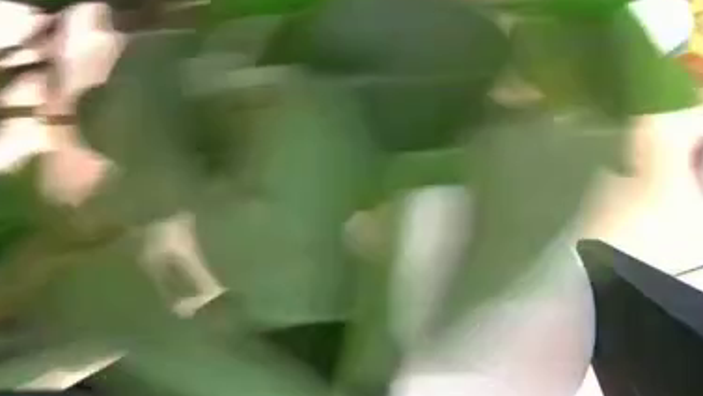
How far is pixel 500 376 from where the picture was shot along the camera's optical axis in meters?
0.096

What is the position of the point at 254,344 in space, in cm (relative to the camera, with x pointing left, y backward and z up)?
(1.1, -7.2, -1.7)

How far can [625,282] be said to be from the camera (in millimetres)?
85

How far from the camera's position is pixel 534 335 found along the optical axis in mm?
95

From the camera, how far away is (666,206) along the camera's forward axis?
40.0 cm

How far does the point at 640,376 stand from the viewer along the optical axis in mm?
82

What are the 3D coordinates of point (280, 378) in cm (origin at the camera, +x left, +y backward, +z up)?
(0.9, -8.1, -2.3)

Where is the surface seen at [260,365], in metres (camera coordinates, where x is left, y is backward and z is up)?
(0.010, -0.073, -0.019)

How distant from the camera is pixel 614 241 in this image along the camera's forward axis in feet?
1.298

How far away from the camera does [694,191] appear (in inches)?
15.80

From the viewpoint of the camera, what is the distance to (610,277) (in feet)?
0.296

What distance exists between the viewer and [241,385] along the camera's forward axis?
0.067 m
